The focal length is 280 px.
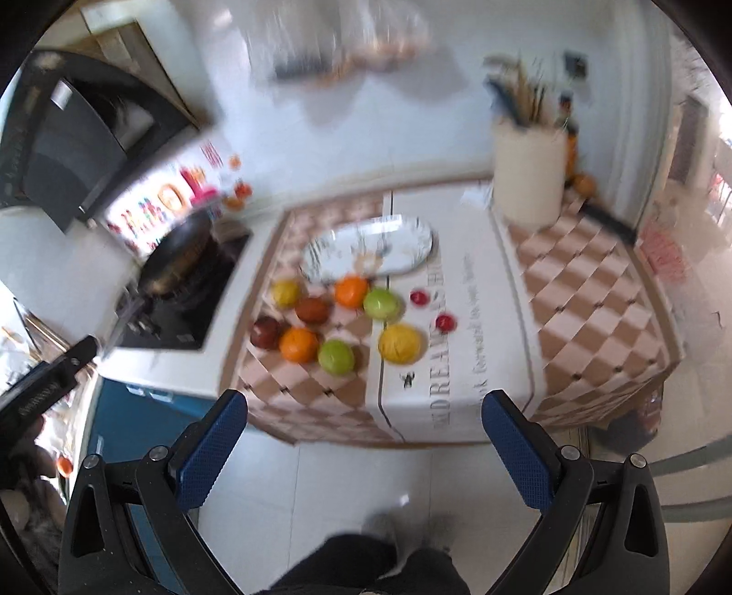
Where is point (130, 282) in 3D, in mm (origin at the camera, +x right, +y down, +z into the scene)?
(-993, -120, 891)

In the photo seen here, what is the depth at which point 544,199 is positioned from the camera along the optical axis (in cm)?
42.8

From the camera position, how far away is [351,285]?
476mm

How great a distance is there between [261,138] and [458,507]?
1378 mm

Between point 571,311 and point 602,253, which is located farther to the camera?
point 602,253

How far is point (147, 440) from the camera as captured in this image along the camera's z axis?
3.003ft

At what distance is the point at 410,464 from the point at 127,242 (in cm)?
157.9

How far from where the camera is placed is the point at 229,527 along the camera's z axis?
1009mm

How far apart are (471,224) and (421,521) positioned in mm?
1046

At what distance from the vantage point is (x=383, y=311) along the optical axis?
0.447 metres

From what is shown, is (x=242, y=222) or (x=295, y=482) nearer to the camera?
(x=242, y=222)

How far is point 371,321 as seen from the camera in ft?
1.589

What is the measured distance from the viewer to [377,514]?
0.919 metres

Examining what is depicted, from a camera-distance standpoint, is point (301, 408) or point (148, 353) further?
point (148, 353)

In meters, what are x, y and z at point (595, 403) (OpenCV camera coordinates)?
(0.410, 0.163, 0.352)

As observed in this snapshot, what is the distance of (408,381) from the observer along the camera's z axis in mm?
405

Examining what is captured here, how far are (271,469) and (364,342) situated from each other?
1086 mm

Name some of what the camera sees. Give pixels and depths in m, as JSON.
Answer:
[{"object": "oval plate", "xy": [366, 251], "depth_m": 0.575}, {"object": "desk", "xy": [462, 366], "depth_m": 0.391}]
